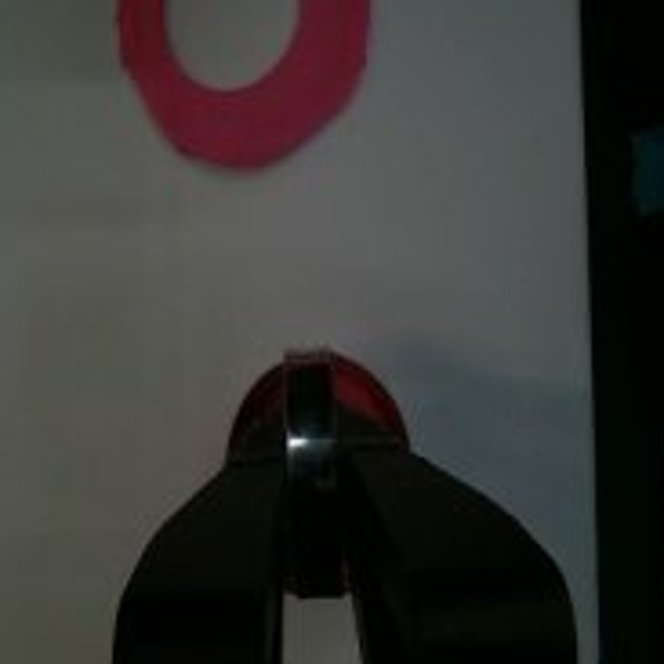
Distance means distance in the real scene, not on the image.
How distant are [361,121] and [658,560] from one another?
0.15 meters

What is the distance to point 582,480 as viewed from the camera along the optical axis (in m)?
0.20

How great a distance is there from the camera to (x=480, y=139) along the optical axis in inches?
8.21

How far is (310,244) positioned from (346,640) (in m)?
0.10

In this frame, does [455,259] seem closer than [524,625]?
No

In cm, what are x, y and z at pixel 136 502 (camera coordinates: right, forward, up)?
(-6.8, 18.9, -4.4)

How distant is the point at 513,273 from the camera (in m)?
0.21

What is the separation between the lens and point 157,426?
192 mm

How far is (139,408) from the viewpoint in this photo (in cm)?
19.2

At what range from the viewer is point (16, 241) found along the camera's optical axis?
7.60 inches

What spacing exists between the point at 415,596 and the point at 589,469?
0.494 ft

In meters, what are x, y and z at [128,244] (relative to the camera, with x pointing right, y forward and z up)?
(-0.072, 0.196, 0.023)

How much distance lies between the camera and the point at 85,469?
0.620 ft

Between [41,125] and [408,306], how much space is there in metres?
0.14

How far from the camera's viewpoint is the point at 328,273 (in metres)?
0.20

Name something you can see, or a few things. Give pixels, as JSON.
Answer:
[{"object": "ring", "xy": [252, 34]}, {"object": "cutter", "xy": [313, 393]}]

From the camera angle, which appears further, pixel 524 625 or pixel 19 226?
pixel 19 226
